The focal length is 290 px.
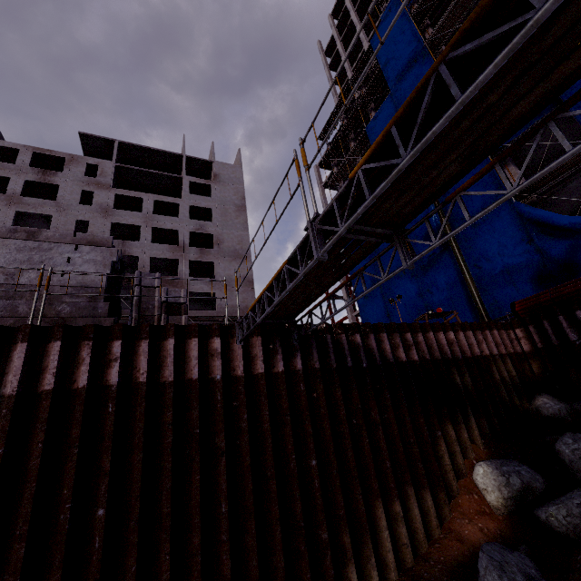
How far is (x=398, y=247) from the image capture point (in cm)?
427

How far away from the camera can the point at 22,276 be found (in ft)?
20.8

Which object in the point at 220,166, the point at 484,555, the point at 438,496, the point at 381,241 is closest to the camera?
the point at 381,241

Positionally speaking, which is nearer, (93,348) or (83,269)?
(93,348)

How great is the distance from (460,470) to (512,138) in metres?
19.7

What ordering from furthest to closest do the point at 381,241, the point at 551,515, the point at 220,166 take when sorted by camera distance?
1. the point at 220,166
2. the point at 551,515
3. the point at 381,241

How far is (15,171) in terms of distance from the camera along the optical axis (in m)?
29.9

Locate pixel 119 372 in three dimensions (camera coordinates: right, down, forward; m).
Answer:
(-3.36, 1.62, 5.71)

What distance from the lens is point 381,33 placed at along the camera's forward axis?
93.9 feet

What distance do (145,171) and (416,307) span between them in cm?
3514

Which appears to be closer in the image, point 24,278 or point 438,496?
point 24,278

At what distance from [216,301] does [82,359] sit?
27337mm

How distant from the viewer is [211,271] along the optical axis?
37.6m

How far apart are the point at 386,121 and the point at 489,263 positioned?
1738 centimetres

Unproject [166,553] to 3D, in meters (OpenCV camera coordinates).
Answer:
(-2.08, 4.42, 4.88)

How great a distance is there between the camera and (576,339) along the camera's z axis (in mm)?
9852

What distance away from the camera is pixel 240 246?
121 feet

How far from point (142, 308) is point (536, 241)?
776 inches

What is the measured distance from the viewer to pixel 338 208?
129 inches

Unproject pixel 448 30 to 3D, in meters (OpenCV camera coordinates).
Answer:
(12.59, -20.79, 23.22)

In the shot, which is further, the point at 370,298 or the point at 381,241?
the point at 370,298

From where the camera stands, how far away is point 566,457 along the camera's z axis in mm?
7031

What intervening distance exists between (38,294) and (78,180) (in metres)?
34.2
